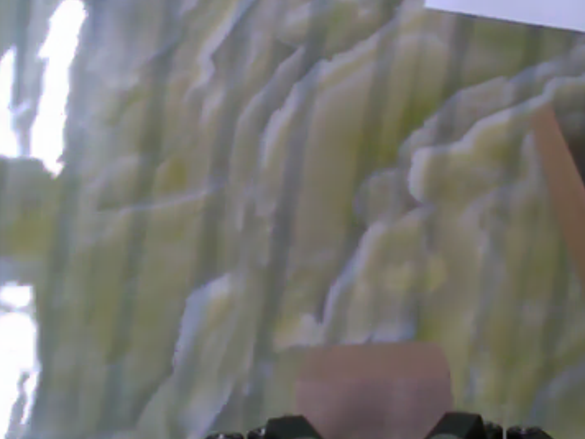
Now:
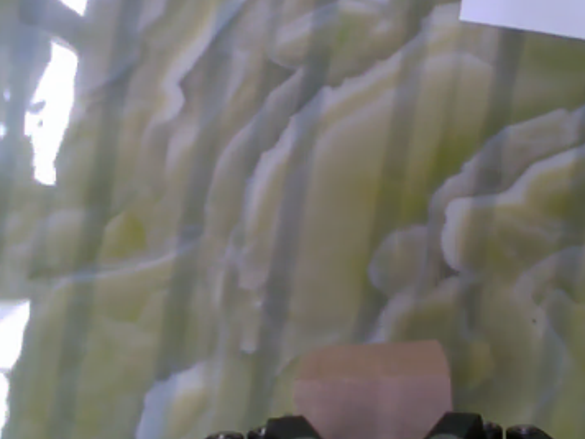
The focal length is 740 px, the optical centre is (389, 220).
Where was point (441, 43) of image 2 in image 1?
[410, 25]
